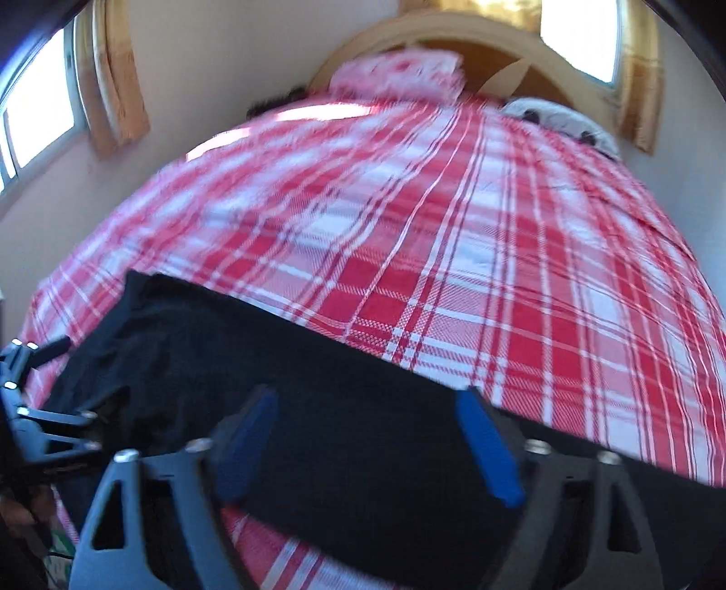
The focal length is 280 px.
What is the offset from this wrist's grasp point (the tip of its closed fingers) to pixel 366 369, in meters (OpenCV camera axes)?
(-0.001, 0.006, 0.078)

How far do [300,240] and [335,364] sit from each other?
0.170 meters

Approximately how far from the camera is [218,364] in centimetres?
21.3

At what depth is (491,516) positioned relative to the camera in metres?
0.119

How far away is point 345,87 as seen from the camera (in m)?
0.931

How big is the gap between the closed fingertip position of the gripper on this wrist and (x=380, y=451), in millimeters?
60

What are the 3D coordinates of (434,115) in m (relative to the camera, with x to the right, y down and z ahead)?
(0.236, -0.668, 0.757)

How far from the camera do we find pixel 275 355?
220 millimetres

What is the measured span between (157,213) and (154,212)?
0.059 feet

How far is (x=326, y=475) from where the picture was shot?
0.498 ft

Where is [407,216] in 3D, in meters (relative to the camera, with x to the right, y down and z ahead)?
(0.054, -0.123, 0.342)

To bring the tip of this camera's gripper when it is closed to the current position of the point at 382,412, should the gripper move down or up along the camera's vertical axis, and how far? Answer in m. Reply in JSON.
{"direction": "down", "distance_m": 0.032}

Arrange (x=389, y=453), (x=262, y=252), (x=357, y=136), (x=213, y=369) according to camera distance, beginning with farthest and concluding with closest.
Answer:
1. (x=357, y=136)
2. (x=262, y=252)
3. (x=213, y=369)
4. (x=389, y=453)

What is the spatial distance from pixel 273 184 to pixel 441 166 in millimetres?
305

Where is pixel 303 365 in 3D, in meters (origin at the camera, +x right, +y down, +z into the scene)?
(-0.049, 0.042, 0.214)

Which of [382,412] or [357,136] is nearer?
[382,412]

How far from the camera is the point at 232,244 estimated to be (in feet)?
1.063

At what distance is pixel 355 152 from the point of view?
1.648ft

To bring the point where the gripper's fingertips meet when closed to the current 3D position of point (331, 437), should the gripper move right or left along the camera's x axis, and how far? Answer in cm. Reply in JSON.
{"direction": "left", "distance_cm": 2.4}

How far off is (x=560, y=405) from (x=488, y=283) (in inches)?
5.57

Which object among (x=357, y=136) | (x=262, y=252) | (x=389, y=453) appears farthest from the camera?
(x=357, y=136)

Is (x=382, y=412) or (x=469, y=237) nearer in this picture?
(x=382, y=412)

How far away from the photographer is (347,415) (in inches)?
7.18

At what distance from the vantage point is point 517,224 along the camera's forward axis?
333 millimetres

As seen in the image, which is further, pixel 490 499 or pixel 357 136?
pixel 357 136

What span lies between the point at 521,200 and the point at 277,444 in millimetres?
470

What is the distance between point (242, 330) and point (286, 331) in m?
0.043
